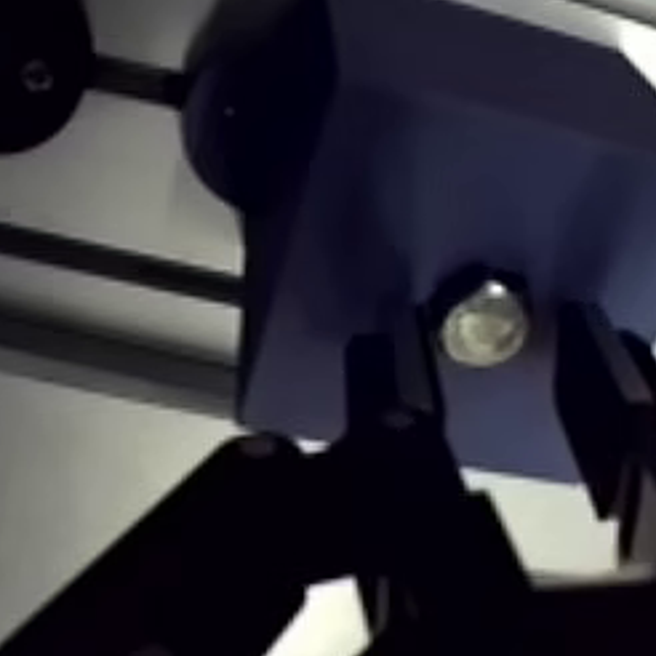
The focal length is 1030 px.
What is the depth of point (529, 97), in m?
0.181
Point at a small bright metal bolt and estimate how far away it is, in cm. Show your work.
Pixel: (486, 326)
Endpoints: (454, 360), (518, 296)
Size in the image = sqrt((518 - 454)^2 + (360 - 296)^2) = 91 px
Physical size ≈ 1.7 cm
Distance from the camera = focal length * physical size / size in the image = 1030 * 1.7 / 91 = 19.2 cm
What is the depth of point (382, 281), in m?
0.183
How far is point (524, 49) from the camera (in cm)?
21.0
